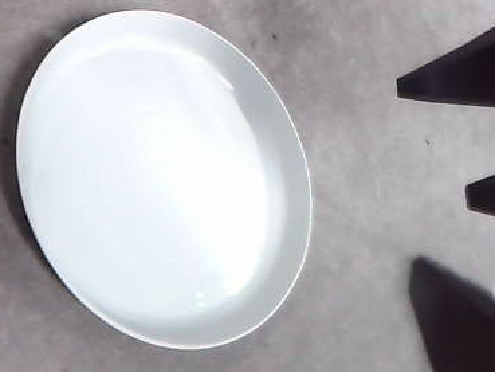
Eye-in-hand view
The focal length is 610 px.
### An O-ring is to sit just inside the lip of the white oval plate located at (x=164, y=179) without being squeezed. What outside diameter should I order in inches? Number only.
7.0

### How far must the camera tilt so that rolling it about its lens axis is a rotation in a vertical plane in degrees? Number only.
48

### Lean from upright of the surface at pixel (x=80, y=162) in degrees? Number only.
87

